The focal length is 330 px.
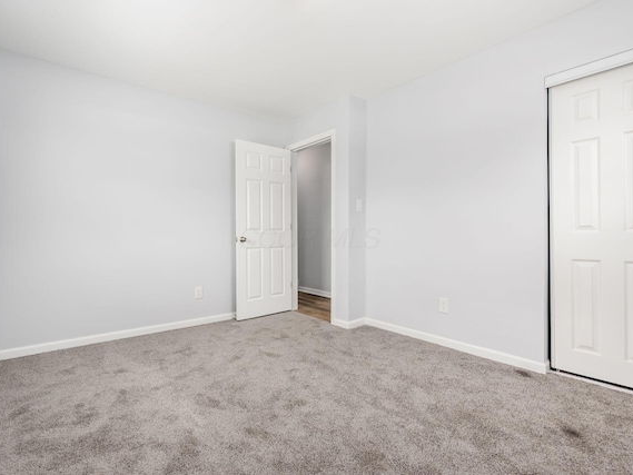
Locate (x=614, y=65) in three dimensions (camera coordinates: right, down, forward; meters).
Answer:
(1.82, -1.06, 2.07)

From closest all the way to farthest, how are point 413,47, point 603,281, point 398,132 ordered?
point 603,281 < point 413,47 < point 398,132

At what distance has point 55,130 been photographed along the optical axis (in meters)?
2.75

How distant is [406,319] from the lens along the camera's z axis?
3229 mm

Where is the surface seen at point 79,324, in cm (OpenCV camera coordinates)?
(-209, 77, 287)

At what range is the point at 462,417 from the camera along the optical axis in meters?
1.77

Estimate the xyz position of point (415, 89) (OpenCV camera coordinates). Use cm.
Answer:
(94, -141, 318)

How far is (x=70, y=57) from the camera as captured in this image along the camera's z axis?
2.67m

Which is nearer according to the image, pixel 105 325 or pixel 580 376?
pixel 580 376

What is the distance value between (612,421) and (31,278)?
401 cm

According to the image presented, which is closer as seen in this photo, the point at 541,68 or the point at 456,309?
the point at 541,68

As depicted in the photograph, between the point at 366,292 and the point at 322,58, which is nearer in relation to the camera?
the point at 322,58

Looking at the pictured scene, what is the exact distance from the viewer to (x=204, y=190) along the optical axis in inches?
143

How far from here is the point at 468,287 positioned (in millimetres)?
2771

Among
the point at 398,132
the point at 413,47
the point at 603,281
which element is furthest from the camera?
the point at 398,132

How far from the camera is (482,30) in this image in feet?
7.94

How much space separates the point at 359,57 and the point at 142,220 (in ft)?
8.20

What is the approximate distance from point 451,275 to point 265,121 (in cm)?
284

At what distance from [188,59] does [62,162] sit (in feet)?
4.57

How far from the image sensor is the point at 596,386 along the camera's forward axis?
7.01 ft

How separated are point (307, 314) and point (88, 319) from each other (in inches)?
89.3

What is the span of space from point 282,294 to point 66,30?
314 centimetres

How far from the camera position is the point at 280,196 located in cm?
410
